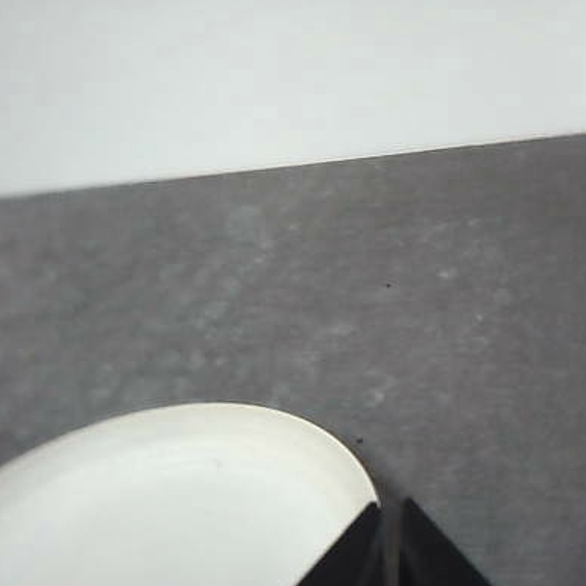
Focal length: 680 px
Q1. Does reaching the white plate at (119, 567) mean moving the hand left or right?
A. right
B. left
A1. B

Q2. Compute the depth of the white plate at (119, 567) in camera coordinates.
A. 17 in
B. 11 in
A2. B

Q3. How far above or below the gripper's pointing line does the white plate at (119, 567) sit in the in-hand camera?
A. 4 in up
B. 4 in down
A3. B

